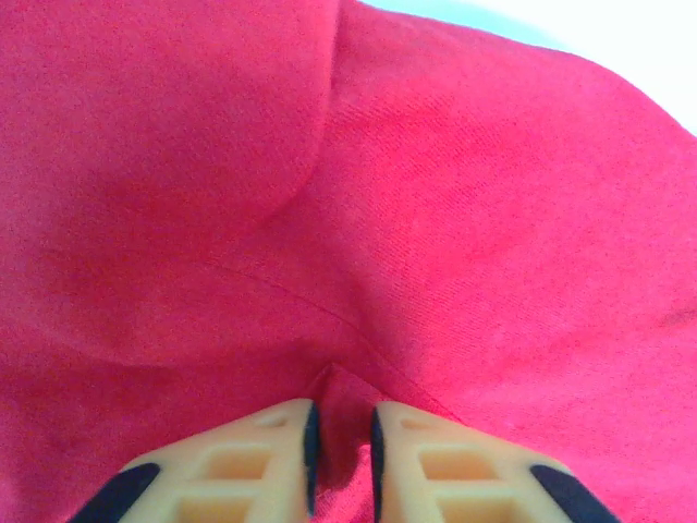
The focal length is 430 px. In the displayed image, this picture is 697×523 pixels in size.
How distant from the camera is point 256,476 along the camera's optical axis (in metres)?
0.07

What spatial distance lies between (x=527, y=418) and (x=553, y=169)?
0.194 feet

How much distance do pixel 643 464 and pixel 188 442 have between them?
0.393 feet

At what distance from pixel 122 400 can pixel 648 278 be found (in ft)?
0.40

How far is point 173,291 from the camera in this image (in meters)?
0.08

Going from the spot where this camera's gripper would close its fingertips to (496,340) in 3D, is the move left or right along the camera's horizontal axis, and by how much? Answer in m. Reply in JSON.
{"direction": "right", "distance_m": 0.032}

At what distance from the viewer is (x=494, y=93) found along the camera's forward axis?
78mm

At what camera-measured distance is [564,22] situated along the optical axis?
106 mm

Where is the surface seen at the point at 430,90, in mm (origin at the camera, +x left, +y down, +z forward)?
(-15, -29, 71)

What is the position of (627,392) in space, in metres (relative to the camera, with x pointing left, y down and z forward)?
(-0.073, 0.032, 0.107)

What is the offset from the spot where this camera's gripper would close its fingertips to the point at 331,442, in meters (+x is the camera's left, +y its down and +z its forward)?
(0.003, 0.005, 0.000)

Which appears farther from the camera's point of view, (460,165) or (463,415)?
(463,415)

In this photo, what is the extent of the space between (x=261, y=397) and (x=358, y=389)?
0.83 inches

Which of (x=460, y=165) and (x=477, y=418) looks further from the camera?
(x=477, y=418)

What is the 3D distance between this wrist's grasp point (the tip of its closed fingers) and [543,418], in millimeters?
50

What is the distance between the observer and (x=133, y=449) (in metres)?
0.09

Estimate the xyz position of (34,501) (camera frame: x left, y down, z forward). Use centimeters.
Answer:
(6.7, 5.1, 9.2)

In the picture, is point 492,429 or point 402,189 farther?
point 492,429

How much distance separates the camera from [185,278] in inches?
3.22

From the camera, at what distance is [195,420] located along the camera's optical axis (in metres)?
0.09

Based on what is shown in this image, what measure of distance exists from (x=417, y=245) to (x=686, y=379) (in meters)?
0.09

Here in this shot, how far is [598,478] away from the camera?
11.5 cm

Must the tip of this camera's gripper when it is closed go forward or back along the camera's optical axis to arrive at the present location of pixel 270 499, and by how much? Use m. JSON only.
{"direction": "back", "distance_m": 0.037}

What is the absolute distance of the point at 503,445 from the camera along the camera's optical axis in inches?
2.78
